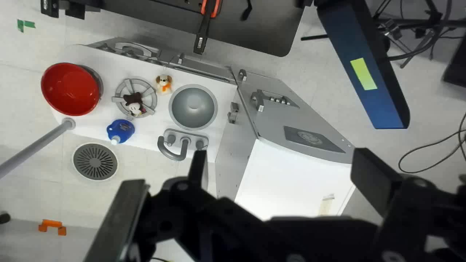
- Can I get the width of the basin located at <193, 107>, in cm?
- 15.4 cm
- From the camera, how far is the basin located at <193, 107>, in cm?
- 91.4 cm
